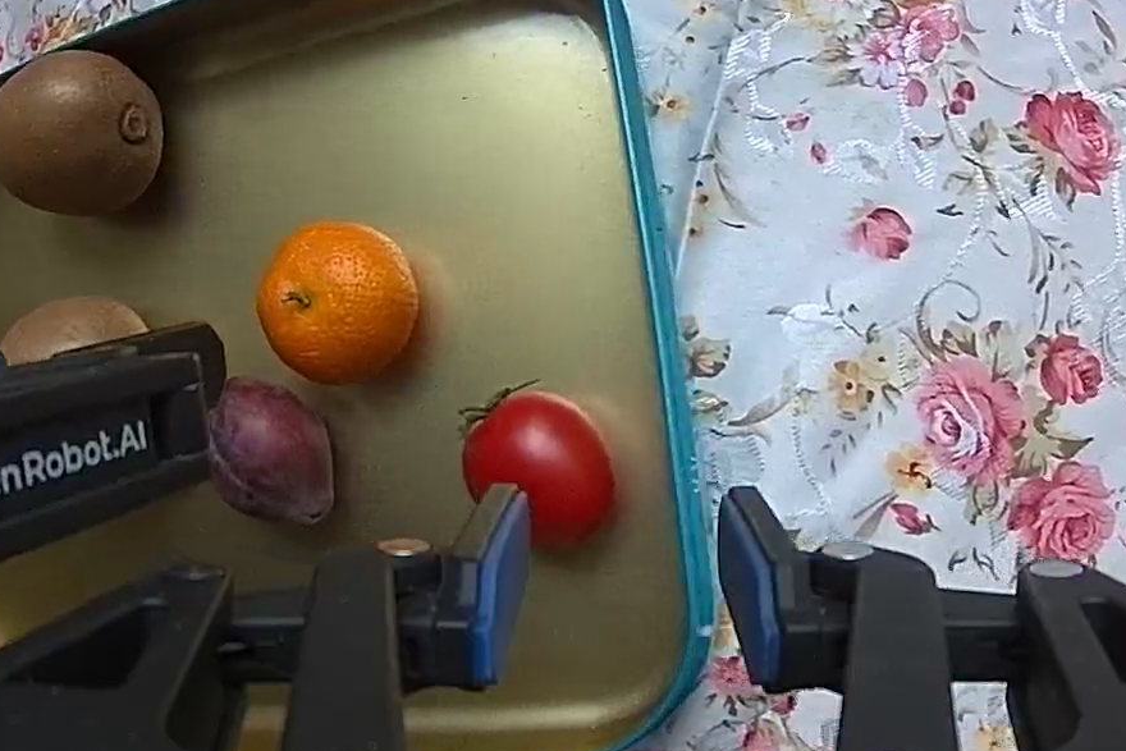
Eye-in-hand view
Would pushing the small orange fruit at (x=339, y=300) to the right, as seen from the camera, move it toward the kiwi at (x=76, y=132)?
Answer:
No
To list the kiwi ahead of the small orange fruit at (x=339, y=300) when naming things across the image from one edge to the other, which edge, left or right, do you begin at?
Answer:
Left
Which of the small orange fruit at (x=339, y=300) or the kiwi would a wiper moving upward from the image's bottom border reach sooner?
Answer:
The small orange fruit
